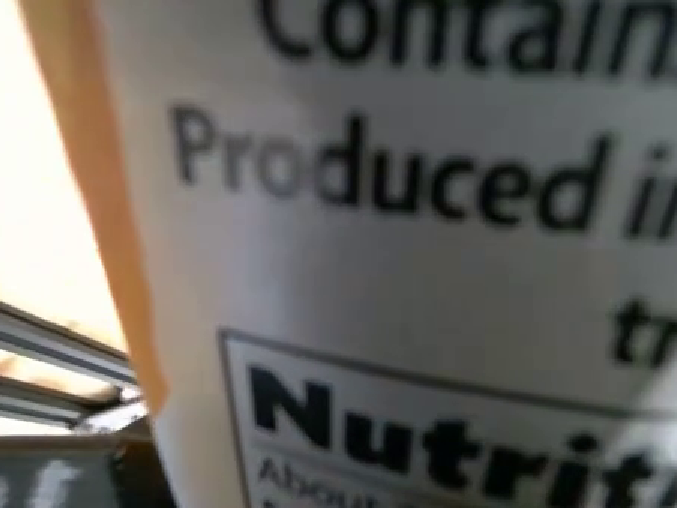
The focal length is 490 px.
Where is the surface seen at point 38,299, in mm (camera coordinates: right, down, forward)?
(-209, 32, 339)

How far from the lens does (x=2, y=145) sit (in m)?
0.259

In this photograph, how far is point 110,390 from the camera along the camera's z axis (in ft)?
1.477

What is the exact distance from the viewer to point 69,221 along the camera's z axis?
12.34 inches

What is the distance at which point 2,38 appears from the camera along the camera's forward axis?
22.8cm

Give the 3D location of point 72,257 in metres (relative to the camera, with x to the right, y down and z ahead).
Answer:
(-0.182, 0.003, 0.334)

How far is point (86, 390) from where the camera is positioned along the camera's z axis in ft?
1.410

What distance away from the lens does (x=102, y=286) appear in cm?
36.6

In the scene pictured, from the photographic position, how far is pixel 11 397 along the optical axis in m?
0.375

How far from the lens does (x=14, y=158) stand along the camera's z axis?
267 mm

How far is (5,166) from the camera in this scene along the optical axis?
0.267 m
